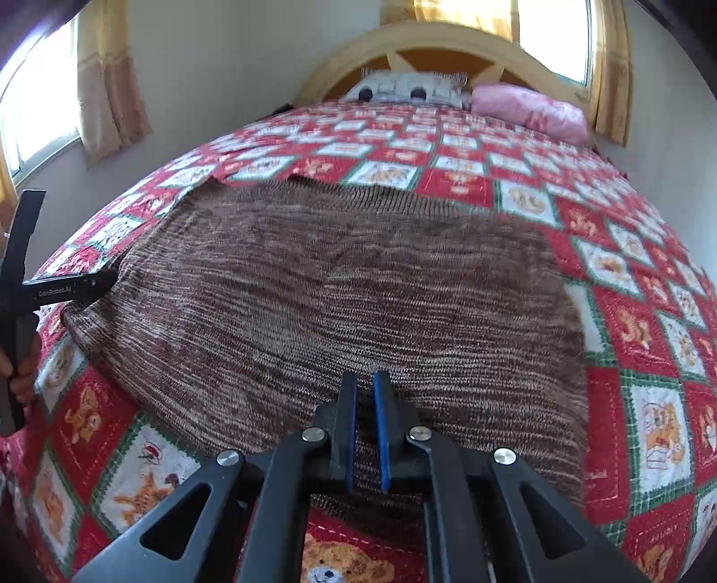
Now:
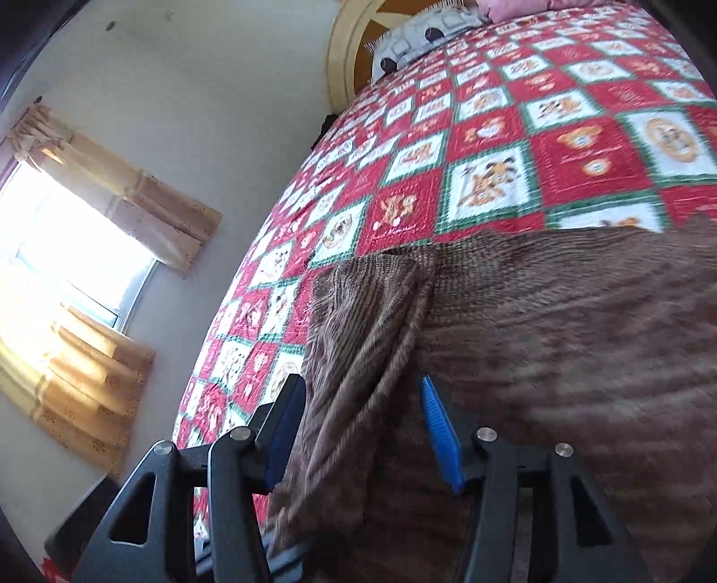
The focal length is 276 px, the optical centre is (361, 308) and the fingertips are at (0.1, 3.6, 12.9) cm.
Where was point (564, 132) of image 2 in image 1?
[451, 173]
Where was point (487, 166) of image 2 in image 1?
[389, 168]
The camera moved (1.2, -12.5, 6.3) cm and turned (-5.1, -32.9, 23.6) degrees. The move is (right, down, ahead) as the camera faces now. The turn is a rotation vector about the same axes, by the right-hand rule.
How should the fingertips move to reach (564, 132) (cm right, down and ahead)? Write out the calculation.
In image 1: (451, 173)
Lens distortion: too large to triangulate
Estimated depth ≈ 15.1 cm
Right of the camera ≈ 17.5 cm
Down from the camera ≈ -15.2 cm
From the fingertips = (right, down, depth) − fingertips = (17.5, -15.2, 15.1) − (0.1, 3.6, 12.9) = (17.4, -18.8, 2.2) cm
Would closing now pinch that exact spot? no
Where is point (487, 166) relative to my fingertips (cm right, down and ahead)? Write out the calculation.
In image 1: (389, 168)
Lens distortion: large, but it mostly cancels out here
Without the rotation = (389, 168) rotated by (5.1, 32.9, -23.6) degrees = (493, 68)
Disparity in y = 68 − 166 = -98 px
Pixels from centre = 68 − 308 = -240 px
Depth = (focal length × move down − pixels from centre × move ahead) ÷ disparity = (276 × (-12.5) − (-240) × 6.3) ÷ (-98) = (-3450 − (-1512)) ÷ (-98) = -1938 ÷ (-98) = 19.8 cm
Right of the camera ≈ 10.9 cm
Down from the camera ≈ -12.4 cm
From the fingertips = (right, down, depth) − fingertips = (10.9, -12.4, 19.8) − (0.1, 3.6, 12.9) = (10.8, -16.0, 6.9) cm
Would closing now pinch that exact spot? no
